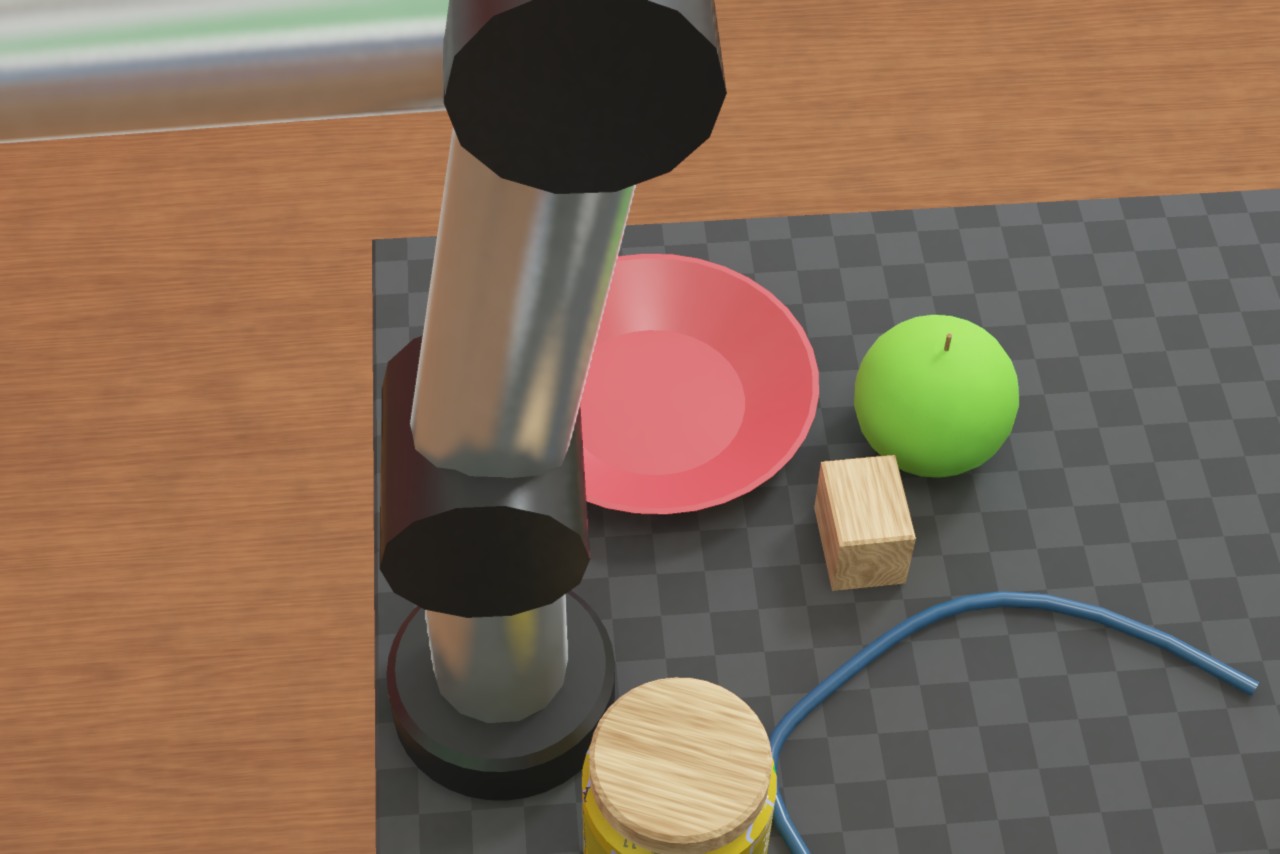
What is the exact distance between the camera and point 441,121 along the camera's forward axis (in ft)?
7.578

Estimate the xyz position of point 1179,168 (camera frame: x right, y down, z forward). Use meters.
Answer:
(0.628, -0.301, 2.279)

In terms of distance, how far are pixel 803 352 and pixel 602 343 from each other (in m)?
0.101

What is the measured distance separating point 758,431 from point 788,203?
1331 mm

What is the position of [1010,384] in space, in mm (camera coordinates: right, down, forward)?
(170, -19, 897)

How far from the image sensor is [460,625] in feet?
2.480

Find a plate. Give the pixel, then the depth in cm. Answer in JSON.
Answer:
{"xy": [691, 387], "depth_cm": 95.9}

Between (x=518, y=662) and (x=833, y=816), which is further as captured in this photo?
(x=833, y=816)

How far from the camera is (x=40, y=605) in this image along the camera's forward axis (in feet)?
6.275

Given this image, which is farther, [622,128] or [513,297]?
[513,297]

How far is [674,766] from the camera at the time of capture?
72.1 centimetres

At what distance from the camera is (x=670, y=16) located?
0.493 metres

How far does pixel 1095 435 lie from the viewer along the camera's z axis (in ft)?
3.117

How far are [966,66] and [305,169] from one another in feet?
2.634

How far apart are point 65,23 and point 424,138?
175.3 centimetres

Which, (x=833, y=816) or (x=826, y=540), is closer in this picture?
(x=833, y=816)

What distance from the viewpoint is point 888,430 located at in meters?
0.895

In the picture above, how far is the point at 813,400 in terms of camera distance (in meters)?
0.932
